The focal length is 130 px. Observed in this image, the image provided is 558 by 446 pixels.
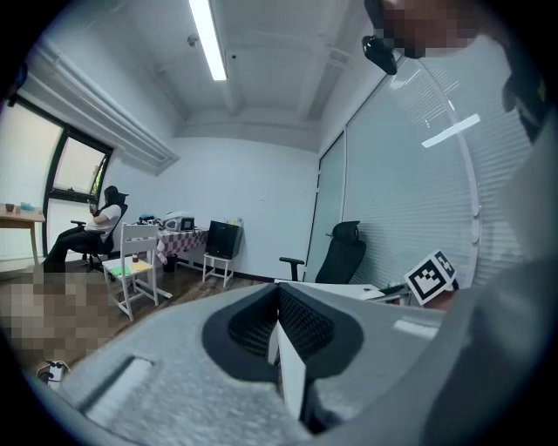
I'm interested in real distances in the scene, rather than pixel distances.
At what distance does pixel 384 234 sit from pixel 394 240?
0.318 feet

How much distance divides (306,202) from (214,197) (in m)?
1.640

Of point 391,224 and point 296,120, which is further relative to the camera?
point 296,120

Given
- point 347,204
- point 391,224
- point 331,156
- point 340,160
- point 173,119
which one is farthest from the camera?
point 173,119

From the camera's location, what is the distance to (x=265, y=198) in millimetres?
2259

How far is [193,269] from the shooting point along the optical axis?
2.052 metres

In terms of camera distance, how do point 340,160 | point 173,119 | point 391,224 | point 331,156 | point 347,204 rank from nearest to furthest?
1. point 391,224
2. point 347,204
3. point 340,160
4. point 331,156
5. point 173,119

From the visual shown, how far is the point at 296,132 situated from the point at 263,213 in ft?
5.980

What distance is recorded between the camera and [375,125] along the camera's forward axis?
32.72 inches

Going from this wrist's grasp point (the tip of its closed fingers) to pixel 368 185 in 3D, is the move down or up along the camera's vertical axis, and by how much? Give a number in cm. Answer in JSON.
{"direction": "up", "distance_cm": 33.3}

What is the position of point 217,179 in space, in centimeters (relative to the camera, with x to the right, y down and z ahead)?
(-110.4, -73.7, 223.3)

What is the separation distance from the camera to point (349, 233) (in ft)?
2.927

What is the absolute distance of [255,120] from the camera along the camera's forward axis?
240.0 centimetres

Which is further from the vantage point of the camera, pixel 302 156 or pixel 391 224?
pixel 302 156

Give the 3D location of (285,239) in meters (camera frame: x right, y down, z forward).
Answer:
(0.133, 0.361, 2.245)

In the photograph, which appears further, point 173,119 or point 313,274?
point 173,119

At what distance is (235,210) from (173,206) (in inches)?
50.74

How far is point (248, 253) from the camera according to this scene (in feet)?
7.245

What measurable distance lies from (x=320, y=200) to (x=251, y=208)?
116.6 cm

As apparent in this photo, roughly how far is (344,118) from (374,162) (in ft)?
3.263

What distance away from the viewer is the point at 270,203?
2.260 metres

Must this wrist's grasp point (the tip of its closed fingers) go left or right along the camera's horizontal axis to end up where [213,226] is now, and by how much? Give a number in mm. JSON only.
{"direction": "left", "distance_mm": 943}

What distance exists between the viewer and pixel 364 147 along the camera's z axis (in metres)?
1.009

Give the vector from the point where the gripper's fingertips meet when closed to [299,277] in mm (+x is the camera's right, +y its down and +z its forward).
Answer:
(381, 998, 2121)

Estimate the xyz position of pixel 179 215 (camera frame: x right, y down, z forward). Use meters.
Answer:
(-1.150, -0.041, 1.326)

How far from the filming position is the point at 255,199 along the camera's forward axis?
88.61 inches

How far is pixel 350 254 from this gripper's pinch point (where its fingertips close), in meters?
0.908
